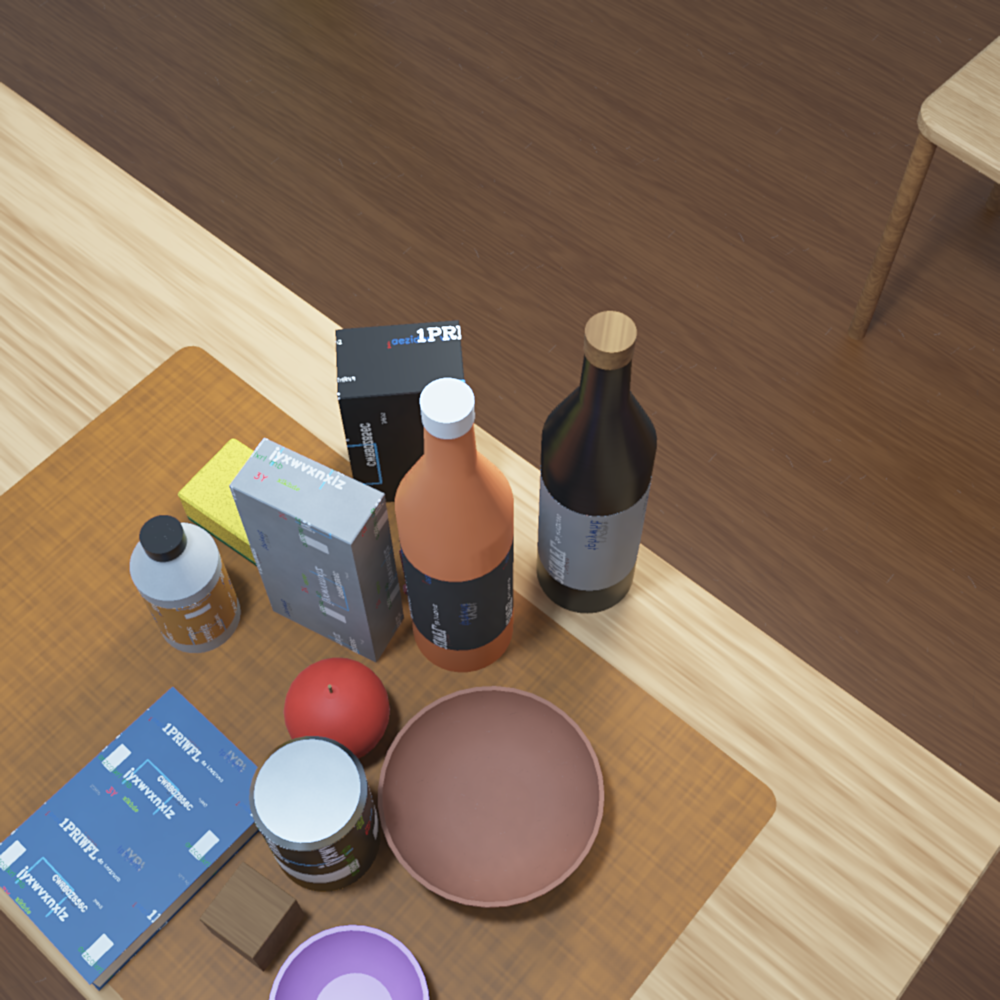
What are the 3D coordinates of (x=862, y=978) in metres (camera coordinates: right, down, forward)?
(0.239, 0.316, 0.876)

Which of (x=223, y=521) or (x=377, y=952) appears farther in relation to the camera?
(x=223, y=521)

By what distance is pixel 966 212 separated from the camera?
7.338 feet

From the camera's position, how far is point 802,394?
2052mm

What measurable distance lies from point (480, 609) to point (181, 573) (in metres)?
0.207

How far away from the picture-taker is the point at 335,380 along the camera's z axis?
112.2 cm

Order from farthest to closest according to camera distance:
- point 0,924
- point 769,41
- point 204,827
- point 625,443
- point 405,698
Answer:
point 769,41, point 0,924, point 405,698, point 204,827, point 625,443

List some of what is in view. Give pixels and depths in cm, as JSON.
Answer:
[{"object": "box", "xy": [321, 548], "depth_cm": 86.0}]

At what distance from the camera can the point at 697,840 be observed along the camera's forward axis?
92.3 cm

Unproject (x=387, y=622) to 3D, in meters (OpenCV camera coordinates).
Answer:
(-0.082, 0.090, 0.973)

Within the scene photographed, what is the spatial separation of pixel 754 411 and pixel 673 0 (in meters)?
0.937

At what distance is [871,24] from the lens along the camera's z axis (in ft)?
8.107

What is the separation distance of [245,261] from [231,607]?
35.9 centimetres

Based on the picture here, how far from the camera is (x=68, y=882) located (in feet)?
2.914

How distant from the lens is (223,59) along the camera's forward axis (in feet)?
7.987

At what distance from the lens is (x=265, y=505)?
2.781ft

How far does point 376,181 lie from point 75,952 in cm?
164.8

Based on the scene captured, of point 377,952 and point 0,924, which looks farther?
point 0,924
